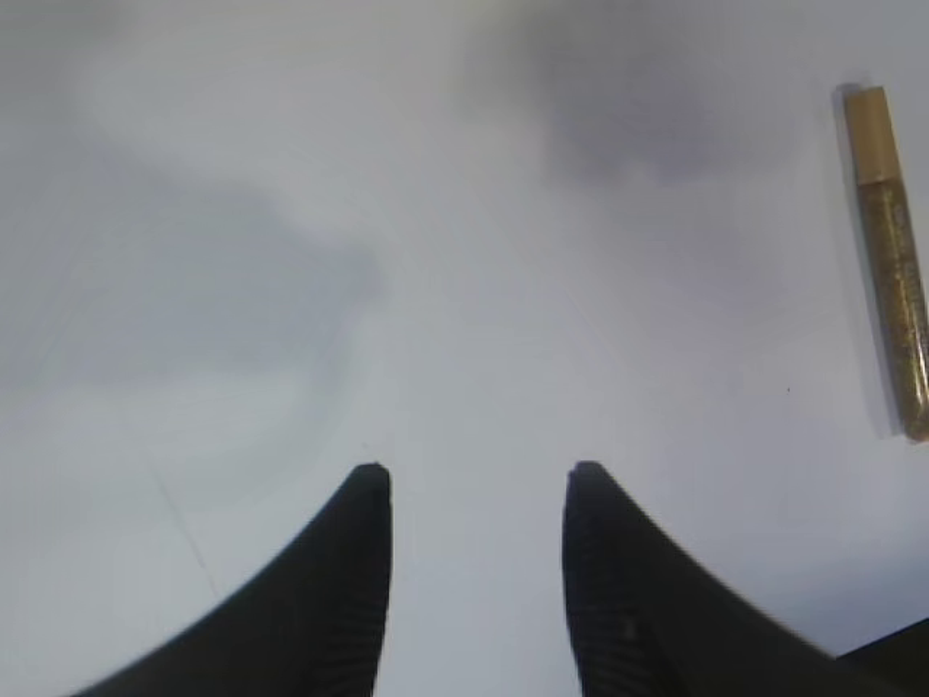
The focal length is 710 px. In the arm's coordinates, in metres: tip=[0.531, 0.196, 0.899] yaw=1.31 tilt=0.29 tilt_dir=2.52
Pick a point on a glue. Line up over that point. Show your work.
Glue: at (889, 262)
Spot straight below the gripper: (433, 379)
Error right in the image ~ 0.161 m
Error up in the image ~ 0.042 m
Image right, in the arm's axes = (cos(yaw), sin(yaw)) = (cos(1.31), sin(1.31)) = (0.258, 0.966)
Image up, in the arm's axes = (-sin(yaw), cos(yaw)) = (-0.966, 0.258)
Move = error right * image right + error up * image up = 0.161 * (0.258, 0.966) + 0.042 * (-0.966, 0.258) = (0.001, 0.166) m
Goal = tip + move = (0.531, 0.196) + (0.001, 0.166) = (0.532, 0.362) m
Distance to move = sqrt(0.001**2 + 0.166**2) = 0.166 m
Already lined up (within 0.02 m)? 0.166 >= 0.02, so no
